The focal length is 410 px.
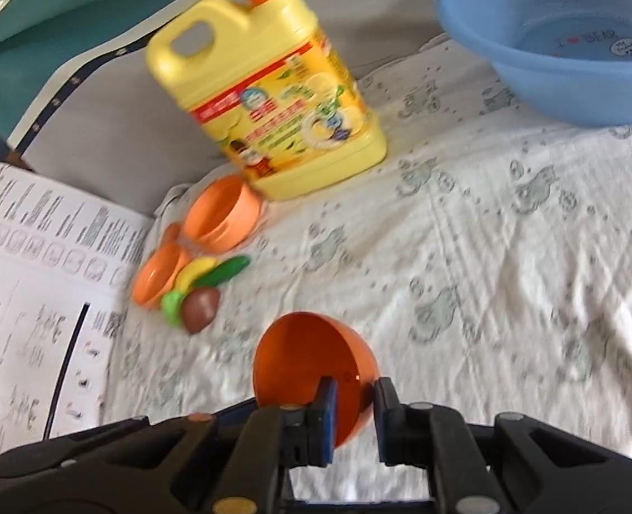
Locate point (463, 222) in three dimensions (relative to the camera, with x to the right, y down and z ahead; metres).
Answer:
(0.115, -0.028, 0.308)

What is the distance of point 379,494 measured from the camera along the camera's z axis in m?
0.228

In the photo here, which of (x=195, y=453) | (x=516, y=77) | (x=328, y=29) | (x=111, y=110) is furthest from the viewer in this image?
(x=111, y=110)

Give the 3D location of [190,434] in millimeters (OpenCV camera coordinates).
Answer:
(-28, 38, 81)

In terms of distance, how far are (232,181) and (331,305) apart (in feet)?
0.767

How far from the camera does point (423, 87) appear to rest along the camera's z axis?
403 millimetres

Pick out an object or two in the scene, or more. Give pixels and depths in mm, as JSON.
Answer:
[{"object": "small orange bowl", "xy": [309, 365], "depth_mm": 167}, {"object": "printed paper sheet", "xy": [6, 298], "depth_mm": 519}]

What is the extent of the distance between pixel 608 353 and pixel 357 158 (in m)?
0.285

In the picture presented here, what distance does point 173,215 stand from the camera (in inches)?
23.21

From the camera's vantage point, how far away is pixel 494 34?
1.150ft

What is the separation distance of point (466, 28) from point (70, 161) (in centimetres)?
67.3

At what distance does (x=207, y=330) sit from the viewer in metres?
0.409

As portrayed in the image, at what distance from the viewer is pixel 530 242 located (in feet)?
0.876

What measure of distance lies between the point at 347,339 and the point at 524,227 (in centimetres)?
19.4

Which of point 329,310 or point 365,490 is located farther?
point 329,310

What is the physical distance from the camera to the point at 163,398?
0.398 m

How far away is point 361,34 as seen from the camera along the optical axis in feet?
1.421

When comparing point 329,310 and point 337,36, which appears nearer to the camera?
point 329,310
